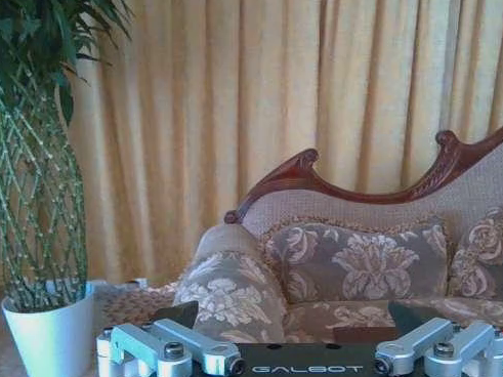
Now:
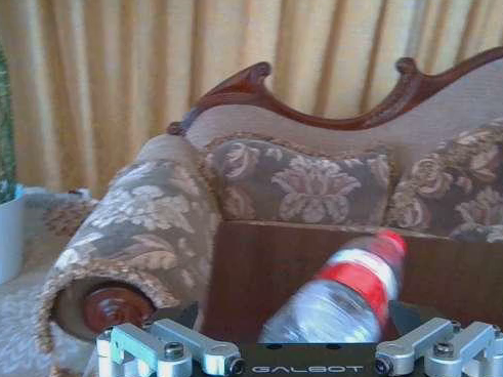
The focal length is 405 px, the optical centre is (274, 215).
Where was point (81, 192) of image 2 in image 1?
[138, 281]
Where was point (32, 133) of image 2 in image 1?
[94, 231]
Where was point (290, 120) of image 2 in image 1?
[340, 200]
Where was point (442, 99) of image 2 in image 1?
[486, 166]
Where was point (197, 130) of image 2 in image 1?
[253, 218]
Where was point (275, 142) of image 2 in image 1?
[330, 223]
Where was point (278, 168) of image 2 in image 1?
[336, 248]
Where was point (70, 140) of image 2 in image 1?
[128, 234]
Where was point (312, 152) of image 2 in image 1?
[367, 229]
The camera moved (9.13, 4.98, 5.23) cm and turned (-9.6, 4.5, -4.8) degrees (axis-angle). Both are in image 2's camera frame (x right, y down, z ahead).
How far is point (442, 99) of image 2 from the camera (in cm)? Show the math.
Match in image 1: (486, 166)
Lens distortion: small
Without the rotation = (486, 166) rotated by (9.6, -4.5, 4.8) degrees = (459, 115)
Parallax in x = 459 - 442 = 17 px
Pixels from centre = 459 - 274 = 185 px
Depth = (focal length * move right - pixels from centre * move ahead) / parallax = (405 * 9.13 - 185 * 5.23) / 17 = (3697.65 - 967.55) / 17 = 2730.1 / 17 = 160.6 cm
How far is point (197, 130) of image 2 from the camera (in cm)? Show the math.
Match in image 1: (253, 218)
Lens distortion: small
Without the rotation = (253, 218) rotated by (9.6, -4.5, 4.8) degrees = (223, 146)
Parallax in x = 223 - 197 = 26 px
Pixels from centre = 223 - 274 = -51 px
Depth = (focal length * move right - pixels from centre * move ahead) / parallax = (405 * 9.13 - (-51) * 5.23) / 26 = (3697.65 - (-266.73)) / 26 = 3964.38 / 26 = 152.5 cm
